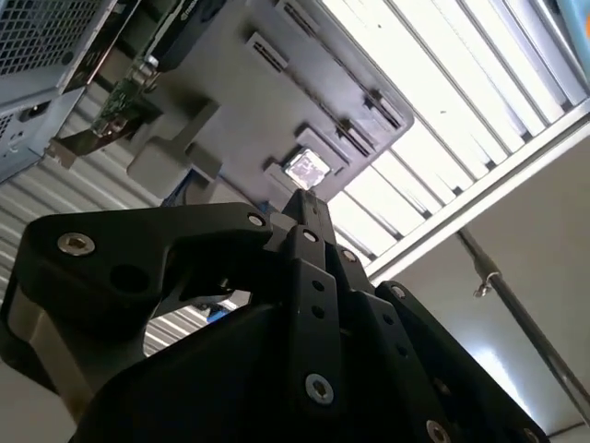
<question>For my lab report, what is the width of the square silver processor chip seen at 306,168 (cm)? Digits only.</question>
<answer>3.6</answer>
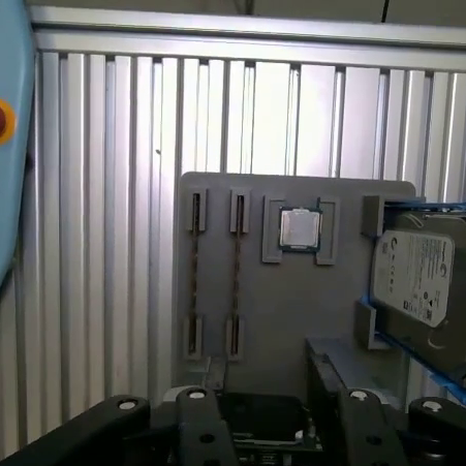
<question>For my lab report, what is the width of the processor chip seen at 301,222 (cm)? Digits only.</question>
<answer>3.3</answer>
